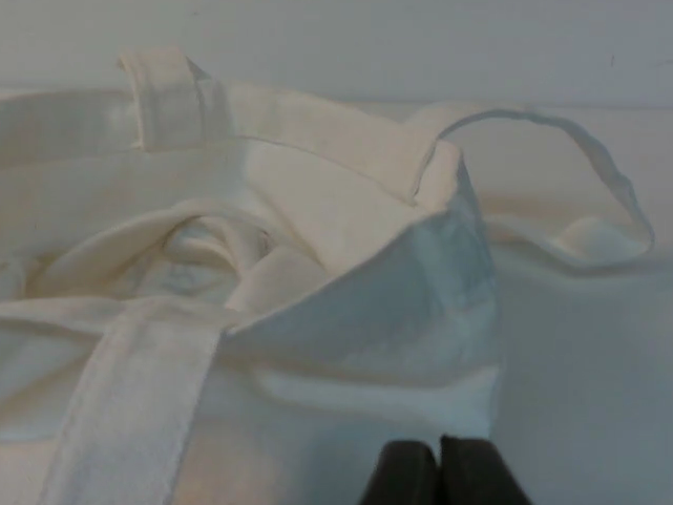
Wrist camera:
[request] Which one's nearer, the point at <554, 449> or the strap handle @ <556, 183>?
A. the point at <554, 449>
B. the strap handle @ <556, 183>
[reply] A
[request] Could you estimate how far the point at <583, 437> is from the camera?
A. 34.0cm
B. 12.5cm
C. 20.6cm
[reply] A
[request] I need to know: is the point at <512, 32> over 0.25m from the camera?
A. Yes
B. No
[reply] A
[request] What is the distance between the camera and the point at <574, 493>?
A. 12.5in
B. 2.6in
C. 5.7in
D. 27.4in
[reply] A
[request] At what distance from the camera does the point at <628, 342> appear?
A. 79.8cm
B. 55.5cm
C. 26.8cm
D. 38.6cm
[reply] D
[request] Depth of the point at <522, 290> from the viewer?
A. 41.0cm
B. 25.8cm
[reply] A
